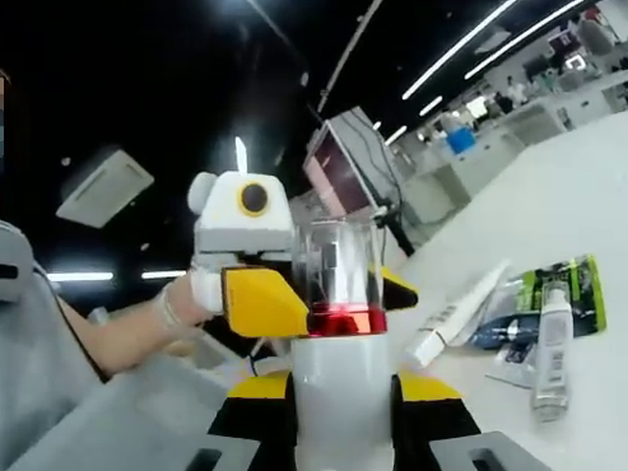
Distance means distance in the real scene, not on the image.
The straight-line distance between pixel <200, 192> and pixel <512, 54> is 5519mm.
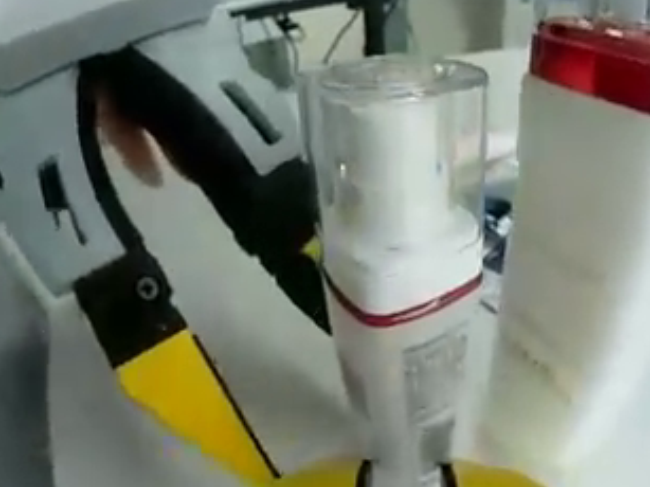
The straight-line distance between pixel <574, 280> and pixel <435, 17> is 3809mm.
